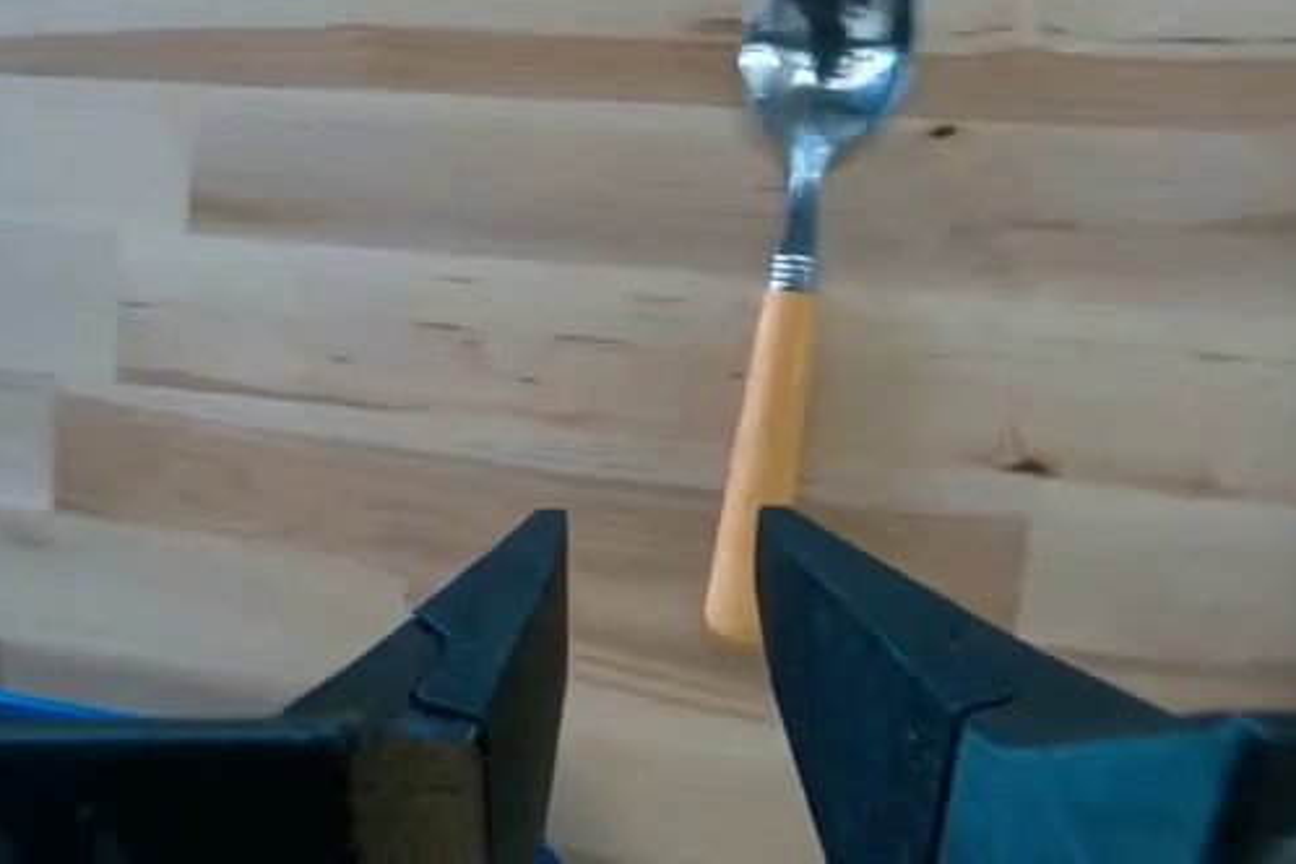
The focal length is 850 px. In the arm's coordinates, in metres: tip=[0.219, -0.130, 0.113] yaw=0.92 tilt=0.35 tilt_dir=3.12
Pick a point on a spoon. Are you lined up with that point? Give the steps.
Spoon: at (784, 370)
Going straight down, the gripper lands at: (727, 426)
Error right in the image ≈ 0.015 m
Error up in the image ≈ 0.015 m
Image right, in the arm's axes = (cos(yaw), sin(yaw)) = (cos(0.92), sin(0.92)) = (0.606, 0.796)
Image up, in the arm's axes = (-sin(yaw), cos(yaw)) = (-0.796, 0.606)
Move = error right × image right + error up × image up = 0.015 × (0.606, 0.796) + 0.015 × (-0.796, 0.606) = (-0.003, 0.021) m
Target = tip + move = (0.219, -0.130) + (-0.003, 0.021) = (0.216, -0.109) m
Distance to move = √((-0.003)² + 0.021²) = 0.021 m
Lined up (within 0.02 m)? 0.021 ≥ 0.02, so no
